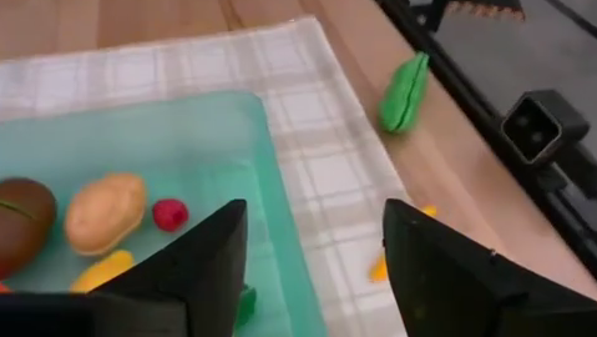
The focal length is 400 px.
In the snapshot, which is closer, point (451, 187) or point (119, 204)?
point (119, 204)

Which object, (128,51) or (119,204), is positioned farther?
(128,51)

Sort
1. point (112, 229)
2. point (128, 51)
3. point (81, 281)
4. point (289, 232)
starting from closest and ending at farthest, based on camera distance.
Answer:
point (81, 281)
point (112, 229)
point (289, 232)
point (128, 51)

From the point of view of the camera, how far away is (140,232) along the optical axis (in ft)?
0.912

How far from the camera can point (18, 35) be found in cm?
41.3

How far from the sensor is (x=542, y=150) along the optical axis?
318mm

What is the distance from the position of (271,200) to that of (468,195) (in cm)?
15.5

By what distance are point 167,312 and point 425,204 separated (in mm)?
286

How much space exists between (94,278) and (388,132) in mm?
254

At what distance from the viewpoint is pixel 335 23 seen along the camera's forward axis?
18.15 inches

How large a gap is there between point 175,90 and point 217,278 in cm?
32.5

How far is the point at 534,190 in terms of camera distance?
332mm

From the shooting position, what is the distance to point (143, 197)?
0.267m

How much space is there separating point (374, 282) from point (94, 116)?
217 mm

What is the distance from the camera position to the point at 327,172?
0.323 meters

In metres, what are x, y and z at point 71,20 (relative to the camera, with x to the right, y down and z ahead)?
(-0.258, -0.168, 0.435)

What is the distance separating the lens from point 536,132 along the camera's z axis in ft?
1.046

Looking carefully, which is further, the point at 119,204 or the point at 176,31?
the point at 176,31

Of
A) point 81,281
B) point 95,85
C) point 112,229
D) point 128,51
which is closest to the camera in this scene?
point 81,281

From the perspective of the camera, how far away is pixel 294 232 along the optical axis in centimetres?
29.0

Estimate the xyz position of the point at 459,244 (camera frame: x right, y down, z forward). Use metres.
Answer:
(0.031, 0.015, 0.081)

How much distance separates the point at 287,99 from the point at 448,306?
0.313m

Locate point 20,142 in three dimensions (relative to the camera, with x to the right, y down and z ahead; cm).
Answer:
(-19.0, -1.7, 26.3)
